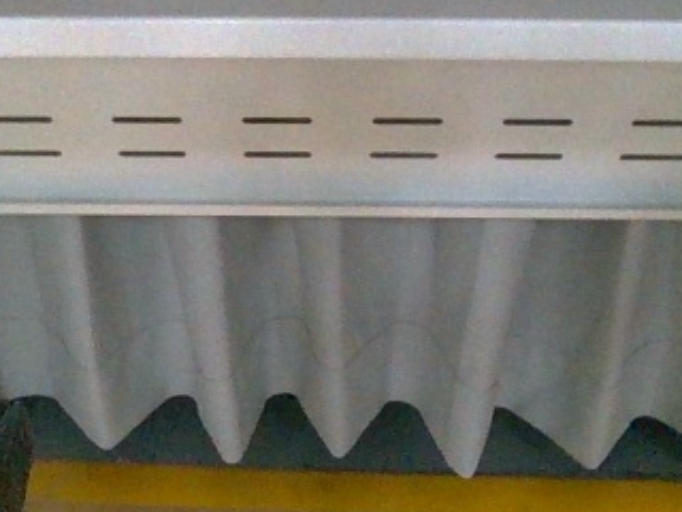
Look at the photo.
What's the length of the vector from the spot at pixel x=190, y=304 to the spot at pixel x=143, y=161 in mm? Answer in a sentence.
It comes to 182 mm.
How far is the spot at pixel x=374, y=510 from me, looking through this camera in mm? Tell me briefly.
Maybe 784 mm.
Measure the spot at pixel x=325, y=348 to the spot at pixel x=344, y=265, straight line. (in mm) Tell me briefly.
Somewhere around 77 mm.
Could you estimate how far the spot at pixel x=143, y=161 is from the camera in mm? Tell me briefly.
Approximately 545 mm.
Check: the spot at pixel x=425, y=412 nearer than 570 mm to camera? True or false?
False
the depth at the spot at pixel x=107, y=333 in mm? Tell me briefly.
737 mm or so.
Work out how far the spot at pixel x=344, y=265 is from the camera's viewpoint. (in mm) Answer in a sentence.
It's 706 mm away.
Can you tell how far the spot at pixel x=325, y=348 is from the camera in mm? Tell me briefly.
About 731 mm.
